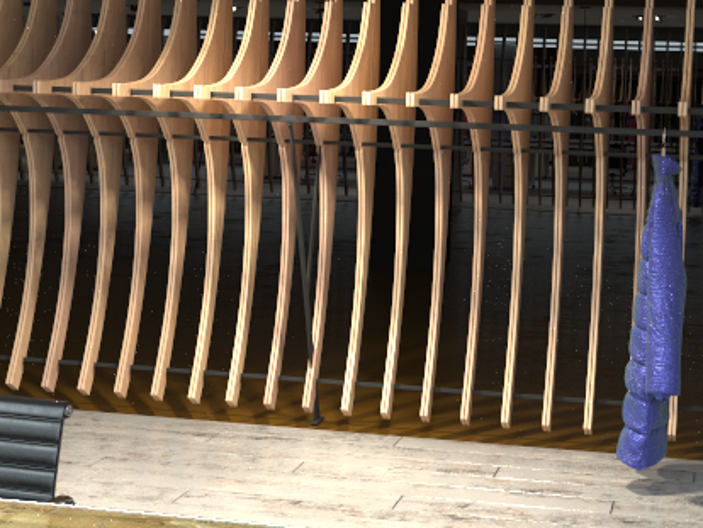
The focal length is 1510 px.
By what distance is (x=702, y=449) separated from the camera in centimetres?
685

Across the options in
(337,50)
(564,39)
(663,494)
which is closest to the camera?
(663,494)

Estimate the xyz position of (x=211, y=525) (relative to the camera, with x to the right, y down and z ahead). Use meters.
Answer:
(-0.26, 0.48, 2.81)

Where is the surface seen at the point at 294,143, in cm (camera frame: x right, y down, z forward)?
(-24, -52, 649)

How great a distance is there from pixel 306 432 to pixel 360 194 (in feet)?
3.65

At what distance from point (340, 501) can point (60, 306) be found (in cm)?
220

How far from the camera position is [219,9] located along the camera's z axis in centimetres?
706

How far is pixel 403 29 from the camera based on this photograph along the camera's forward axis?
6.81m

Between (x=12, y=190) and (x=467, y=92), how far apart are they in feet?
8.28

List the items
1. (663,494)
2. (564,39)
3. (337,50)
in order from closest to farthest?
(663,494), (564,39), (337,50)

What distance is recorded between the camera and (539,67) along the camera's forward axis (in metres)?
13.5

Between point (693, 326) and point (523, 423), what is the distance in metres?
3.61

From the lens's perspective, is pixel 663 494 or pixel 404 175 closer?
pixel 663 494

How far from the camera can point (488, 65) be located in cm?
682

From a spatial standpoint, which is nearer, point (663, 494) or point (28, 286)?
point (663, 494)

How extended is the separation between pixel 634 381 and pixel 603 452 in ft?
2.95

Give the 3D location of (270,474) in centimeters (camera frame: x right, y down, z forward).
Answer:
(-32, 84, 615)

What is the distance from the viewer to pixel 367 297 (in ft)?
37.7

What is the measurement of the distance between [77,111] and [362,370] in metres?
2.62

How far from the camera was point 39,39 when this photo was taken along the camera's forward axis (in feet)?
23.9

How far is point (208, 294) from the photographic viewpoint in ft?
23.6

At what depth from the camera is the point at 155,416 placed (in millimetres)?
7145

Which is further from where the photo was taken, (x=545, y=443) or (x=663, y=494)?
(x=545, y=443)
